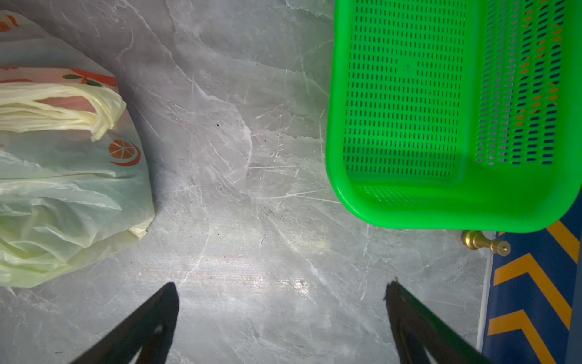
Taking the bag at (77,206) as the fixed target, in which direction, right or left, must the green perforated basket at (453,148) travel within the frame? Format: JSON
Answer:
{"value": "left"}
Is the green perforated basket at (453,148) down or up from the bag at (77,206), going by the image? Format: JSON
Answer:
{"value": "up"}
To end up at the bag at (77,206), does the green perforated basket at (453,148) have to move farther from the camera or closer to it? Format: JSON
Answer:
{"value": "closer"}
